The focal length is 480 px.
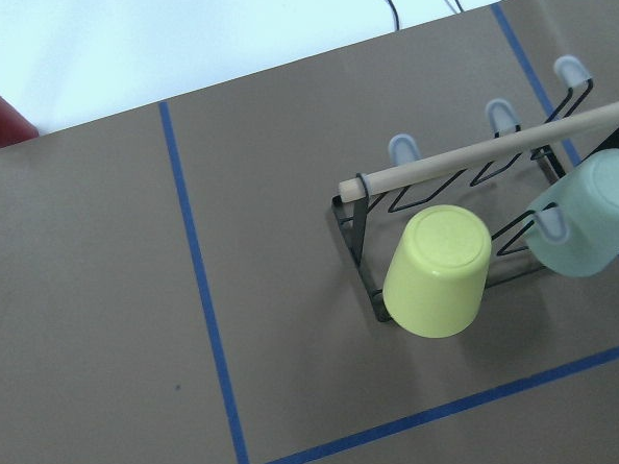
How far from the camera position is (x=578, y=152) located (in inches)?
19.80

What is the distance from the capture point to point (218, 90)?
1.814 feet

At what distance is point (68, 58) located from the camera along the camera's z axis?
698 millimetres

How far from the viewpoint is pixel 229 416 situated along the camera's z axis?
0.445 m

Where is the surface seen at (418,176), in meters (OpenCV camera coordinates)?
(0.072, -0.037, 0.322)

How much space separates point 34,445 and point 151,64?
1.641 ft

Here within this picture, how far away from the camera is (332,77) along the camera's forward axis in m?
0.549

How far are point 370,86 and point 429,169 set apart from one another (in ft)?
0.829

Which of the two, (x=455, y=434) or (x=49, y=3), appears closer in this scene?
(x=455, y=434)

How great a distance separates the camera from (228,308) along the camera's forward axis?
18.73 inches

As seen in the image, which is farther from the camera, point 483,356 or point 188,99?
point 188,99

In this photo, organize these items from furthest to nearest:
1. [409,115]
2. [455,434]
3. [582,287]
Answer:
1. [409,115]
2. [582,287]
3. [455,434]

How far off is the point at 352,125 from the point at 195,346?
28.3cm

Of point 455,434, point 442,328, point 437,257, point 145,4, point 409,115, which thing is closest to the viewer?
point 437,257

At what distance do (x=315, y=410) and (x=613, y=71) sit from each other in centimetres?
47.8

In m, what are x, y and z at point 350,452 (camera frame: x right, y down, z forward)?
(0.037, 0.197, 0.430)

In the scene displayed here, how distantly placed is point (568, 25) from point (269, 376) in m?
0.506

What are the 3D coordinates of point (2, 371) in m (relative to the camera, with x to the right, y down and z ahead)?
(-0.302, 0.137, 0.469)

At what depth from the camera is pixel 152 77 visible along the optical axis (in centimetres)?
67.8

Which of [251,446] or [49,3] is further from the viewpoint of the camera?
[49,3]

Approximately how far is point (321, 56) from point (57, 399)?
45.3 cm

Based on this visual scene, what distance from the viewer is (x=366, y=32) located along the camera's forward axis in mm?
684

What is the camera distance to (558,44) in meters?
0.545
